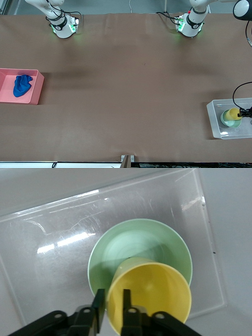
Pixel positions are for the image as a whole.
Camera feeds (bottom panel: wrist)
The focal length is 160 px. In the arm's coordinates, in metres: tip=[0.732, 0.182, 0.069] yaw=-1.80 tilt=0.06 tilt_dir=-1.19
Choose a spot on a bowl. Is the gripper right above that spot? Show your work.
Bowl: at (135, 244)
Going straight down, the gripper lands at: (113, 305)
Error right in the image ≈ 0.031 m
Error up in the image ≈ 0.057 m
Image right, in the arm's axes = (cos(yaw), sin(yaw)) = (cos(-1.80), sin(-1.80)) = (-0.227, -0.974)
Image up, in the arm's axes = (-sin(yaw), cos(yaw)) = (0.974, -0.227)
Move = error right × image right + error up × image up = 0.031 × (-0.227, -0.974) + 0.057 × (0.974, -0.227) = (0.048, -0.043) m
Target = tip + move = (0.732, 0.182) + (0.048, -0.043) = (0.780, 0.139) m
Length of the move = √(0.048² + (-0.043)²) = 0.064 m
Lined up (within 0.02 m)? 0.064 ≥ 0.02, so no
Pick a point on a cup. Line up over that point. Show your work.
Cup: at (156, 297)
Going straight down, the gripper lands at: (113, 305)
Error right in the image ≈ 0.052 m
Error up in the image ≈ -0.006 m (as if seen from straight overhead; perspective puts the point's pixel above the landing spot)
Image right, in the arm's axes = (cos(yaw), sin(yaw)) = (cos(-1.80), sin(-1.80)) = (-0.227, -0.974)
Image up, in the arm's axes = (-sin(yaw), cos(yaw)) = (0.974, -0.227)
Move = error right × image right + error up × image up = 0.052 × (-0.227, -0.974) + (-0.006) × (0.974, -0.227) = (-0.018, -0.049) m
Target = tip + move = (0.732, 0.182) + (-0.018, -0.049) = (0.714, 0.133) m
Length of the move = √((-0.018)² + (-0.049)²) = 0.052 m
Lined up before moving (within 0.02 m)? 0.052 ≥ 0.02, so no
